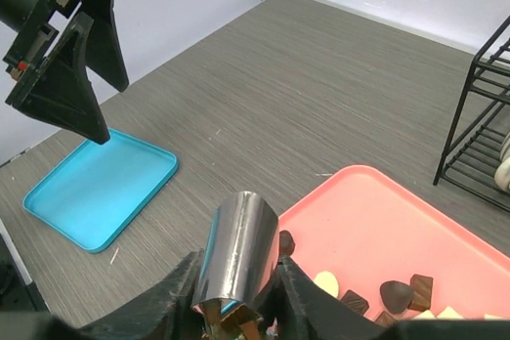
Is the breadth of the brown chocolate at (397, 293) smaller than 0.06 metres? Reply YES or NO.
YES.
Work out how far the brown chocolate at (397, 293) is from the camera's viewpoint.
0.374 metres.
